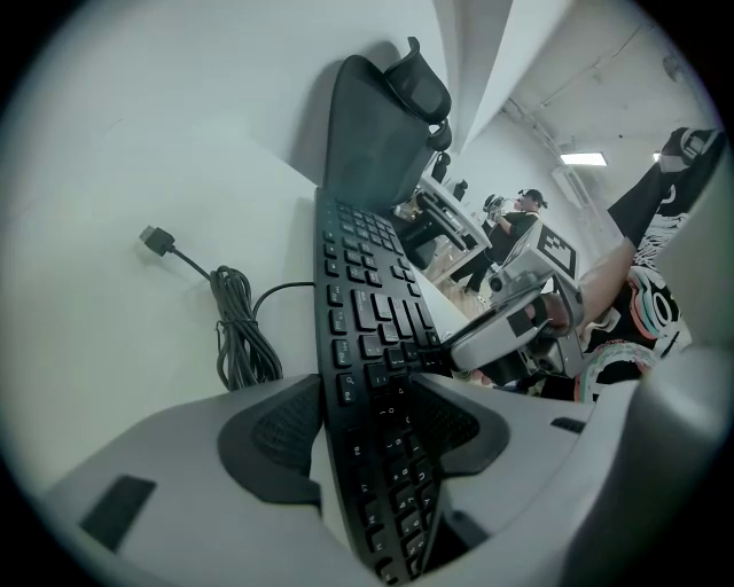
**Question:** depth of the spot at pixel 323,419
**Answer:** About 3.1 inches from the camera.

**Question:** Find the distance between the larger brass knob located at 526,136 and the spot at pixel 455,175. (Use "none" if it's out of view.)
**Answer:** none

